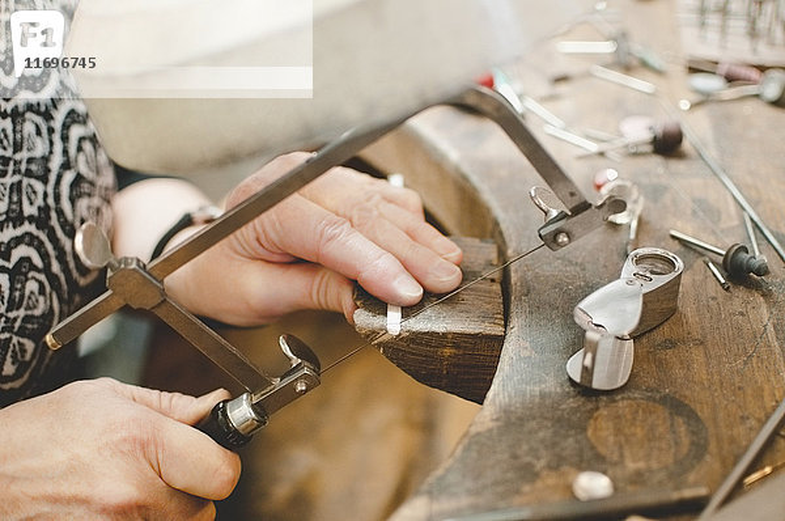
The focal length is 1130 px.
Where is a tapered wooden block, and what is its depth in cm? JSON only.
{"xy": [446, 329], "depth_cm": 46.1}
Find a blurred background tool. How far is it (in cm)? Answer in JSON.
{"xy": [729, 257], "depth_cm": 47.7}
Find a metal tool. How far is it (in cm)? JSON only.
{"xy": [301, 358], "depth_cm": 45.9}
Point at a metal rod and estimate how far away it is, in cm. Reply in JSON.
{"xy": [623, 79], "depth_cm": 64.2}
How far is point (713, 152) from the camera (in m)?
0.567
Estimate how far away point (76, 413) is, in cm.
46.0
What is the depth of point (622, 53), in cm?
65.6
